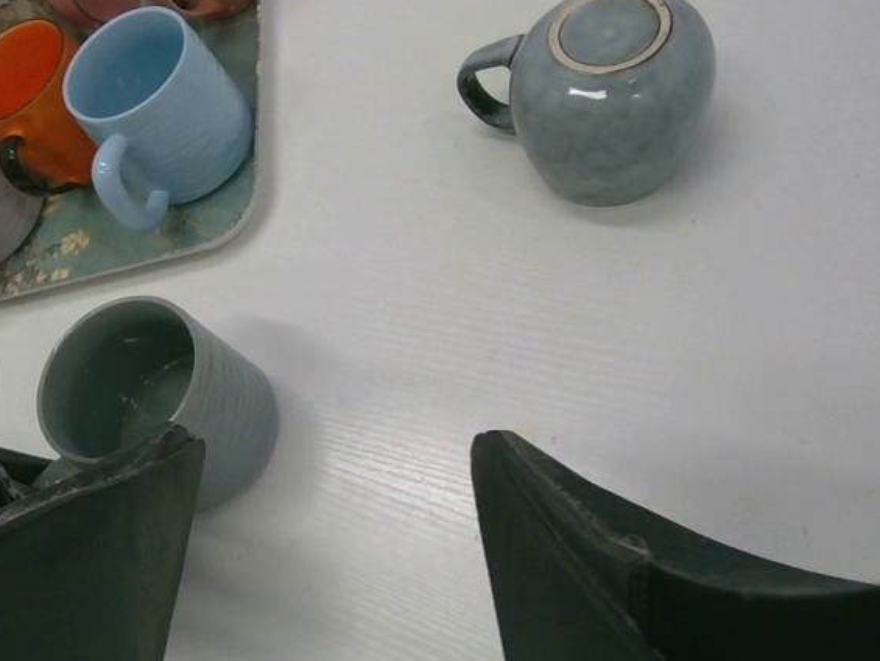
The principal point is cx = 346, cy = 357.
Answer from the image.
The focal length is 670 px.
**Question:** Give the blue mug's coordinates in the camera frame, in m, with axes x right, y down, z forward.
**Answer:** (-0.104, -0.163, 0.393)

